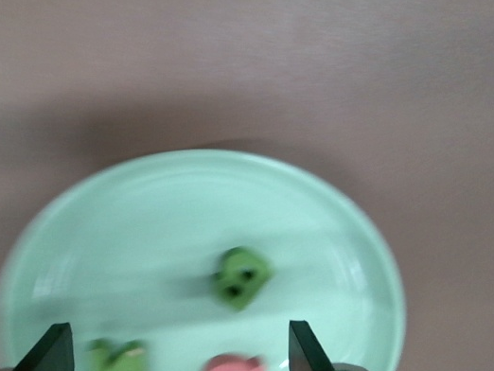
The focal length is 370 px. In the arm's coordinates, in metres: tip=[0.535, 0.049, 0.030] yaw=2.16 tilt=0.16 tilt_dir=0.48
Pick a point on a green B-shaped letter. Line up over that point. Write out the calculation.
Green B-shaped letter: pixel (240, 276)
Spot straight below the gripper: (184, 290)
Offset right in the picture ≈ 0.029 m
Offset up in the picture ≈ 0.011 m
Picture right, in the arm's axes = (cos(yaw), sin(yaw)) = (cos(2.16), sin(2.16)) = (-0.556, 0.831)
Picture up, in the arm's axes = (-sin(yaw), cos(yaw)) = (-0.831, -0.556)
Move = offset right × picture right + offset up × picture up = 0.029 × (-0.556, 0.831) + 0.011 × (-0.831, -0.556) = (-0.025, 0.018) m
New position = tip + move = (0.535, 0.049) + (-0.025, 0.018) = (0.510, 0.067) m
Distance to move = √((-0.025)² + 0.018²) = 0.031 m
Lined up to begin with (within 0.02 m)? 0.031 ≥ 0.02, so no
